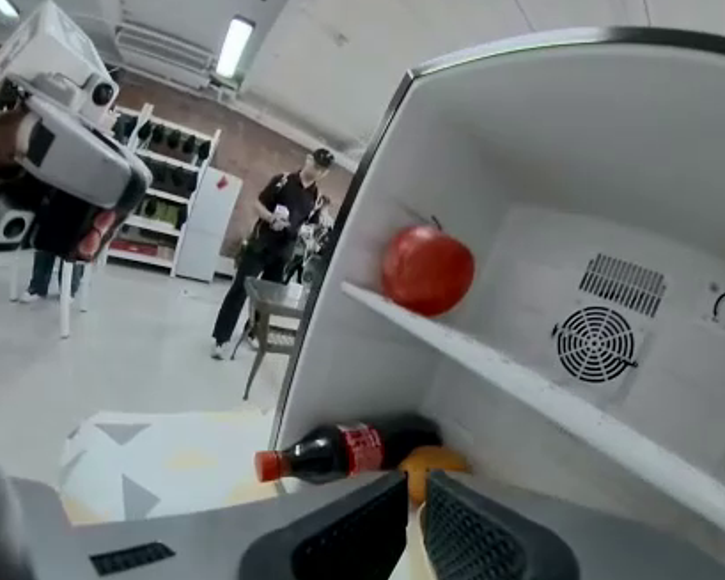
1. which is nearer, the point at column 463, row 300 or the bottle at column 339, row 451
bottle at column 339, row 451
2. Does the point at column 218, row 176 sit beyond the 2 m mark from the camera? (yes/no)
yes
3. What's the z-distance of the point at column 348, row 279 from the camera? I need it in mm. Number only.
248
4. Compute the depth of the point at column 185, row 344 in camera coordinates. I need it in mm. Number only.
1991
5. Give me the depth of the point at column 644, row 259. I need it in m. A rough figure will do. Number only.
0.19
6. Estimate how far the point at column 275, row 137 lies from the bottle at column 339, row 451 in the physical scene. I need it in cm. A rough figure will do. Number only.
488
